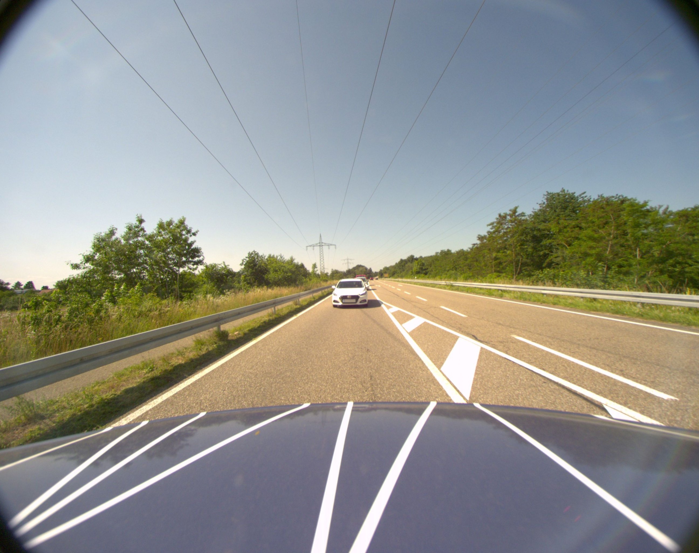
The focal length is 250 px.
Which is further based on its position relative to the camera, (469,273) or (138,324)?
(469,273)

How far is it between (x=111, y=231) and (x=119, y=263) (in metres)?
2.31

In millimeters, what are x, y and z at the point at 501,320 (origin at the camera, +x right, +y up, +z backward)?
(5178, -1430, -8438)

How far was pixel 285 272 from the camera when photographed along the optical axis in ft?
97.1

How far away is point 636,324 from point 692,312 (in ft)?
3.56

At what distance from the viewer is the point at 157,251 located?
65.1 ft

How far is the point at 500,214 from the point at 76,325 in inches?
1300

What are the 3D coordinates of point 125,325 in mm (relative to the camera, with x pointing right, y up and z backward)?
(-7618, -1557, -8305)

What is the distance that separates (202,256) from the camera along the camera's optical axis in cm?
2100

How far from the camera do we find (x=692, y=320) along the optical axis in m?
6.41

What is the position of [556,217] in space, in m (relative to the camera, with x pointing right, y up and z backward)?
(22.31, 6.67, -26.67)

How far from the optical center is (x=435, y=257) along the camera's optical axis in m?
60.8

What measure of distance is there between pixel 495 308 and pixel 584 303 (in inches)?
120

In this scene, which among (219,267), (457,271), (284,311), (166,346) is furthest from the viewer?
(457,271)

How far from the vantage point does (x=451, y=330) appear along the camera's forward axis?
24.1 ft

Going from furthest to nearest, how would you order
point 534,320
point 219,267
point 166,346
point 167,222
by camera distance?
point 219,267, point 167,222, point 534,320, point 166,346

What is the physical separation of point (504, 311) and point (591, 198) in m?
26.9

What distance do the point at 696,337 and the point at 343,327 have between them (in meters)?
8.67

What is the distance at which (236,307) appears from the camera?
12.9 metres

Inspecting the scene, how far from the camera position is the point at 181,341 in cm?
474

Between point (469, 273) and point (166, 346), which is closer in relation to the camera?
point (166, 346)

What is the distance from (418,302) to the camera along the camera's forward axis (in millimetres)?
14770

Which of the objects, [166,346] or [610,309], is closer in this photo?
[166,346]
